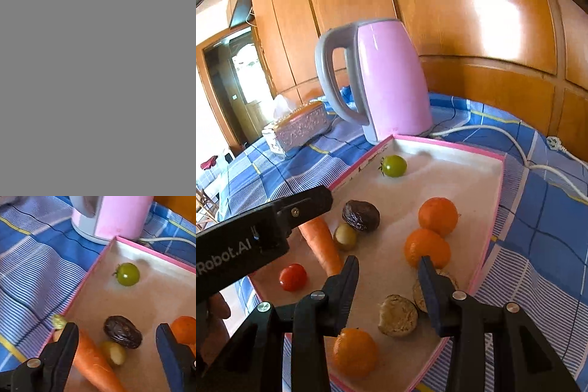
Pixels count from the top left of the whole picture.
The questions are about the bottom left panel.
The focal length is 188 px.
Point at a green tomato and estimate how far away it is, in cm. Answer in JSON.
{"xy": [128, 274], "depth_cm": 24.5}
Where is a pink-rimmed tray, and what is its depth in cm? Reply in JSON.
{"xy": [179, 297], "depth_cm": 27.5}
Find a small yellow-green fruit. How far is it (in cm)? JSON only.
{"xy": [116, 353], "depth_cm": 16.0}
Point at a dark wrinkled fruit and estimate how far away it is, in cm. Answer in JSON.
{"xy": [122, 332], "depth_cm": 17.3}
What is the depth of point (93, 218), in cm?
28.9
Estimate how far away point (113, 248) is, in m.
0.296
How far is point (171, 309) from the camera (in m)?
0.254
